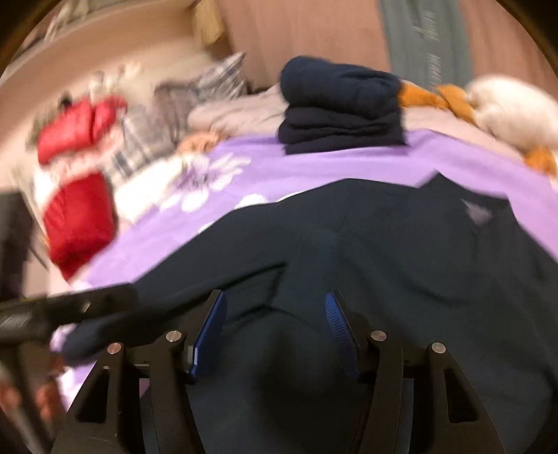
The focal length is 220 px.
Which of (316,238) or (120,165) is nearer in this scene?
(316,238)

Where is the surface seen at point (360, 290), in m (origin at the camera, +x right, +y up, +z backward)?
(0.079, -0.060, -0.191)

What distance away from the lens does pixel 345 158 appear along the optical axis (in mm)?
413

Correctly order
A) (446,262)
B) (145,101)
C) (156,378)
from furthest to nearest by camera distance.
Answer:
1. (145,101)
2. (446,262)
3. (156,378)

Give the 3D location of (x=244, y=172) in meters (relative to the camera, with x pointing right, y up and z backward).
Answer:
(-0.078, 0.125, -0.473)

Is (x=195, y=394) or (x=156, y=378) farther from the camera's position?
(x=195, y=394)

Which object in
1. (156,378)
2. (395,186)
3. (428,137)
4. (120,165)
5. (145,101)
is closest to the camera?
(156,378)

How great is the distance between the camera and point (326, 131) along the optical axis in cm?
47.1

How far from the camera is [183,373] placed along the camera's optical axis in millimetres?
57

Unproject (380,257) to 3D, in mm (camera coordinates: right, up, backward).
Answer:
(107, -31, -207)

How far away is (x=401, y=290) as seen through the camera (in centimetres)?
17.4

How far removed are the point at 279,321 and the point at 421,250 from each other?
170 millimetres

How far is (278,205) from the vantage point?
29.6 cm

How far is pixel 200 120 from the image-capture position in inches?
29.75

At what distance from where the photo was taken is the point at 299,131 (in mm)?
496

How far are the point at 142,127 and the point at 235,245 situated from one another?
0.728m

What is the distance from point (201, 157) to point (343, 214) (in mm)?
427

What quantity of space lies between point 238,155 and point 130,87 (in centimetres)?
87.6

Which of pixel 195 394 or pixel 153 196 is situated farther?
pixel 153 196

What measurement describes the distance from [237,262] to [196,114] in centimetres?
79.4

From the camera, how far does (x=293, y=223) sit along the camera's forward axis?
0.267 meters

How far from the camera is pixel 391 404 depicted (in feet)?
0.128

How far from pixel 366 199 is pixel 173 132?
81.2 centimetres
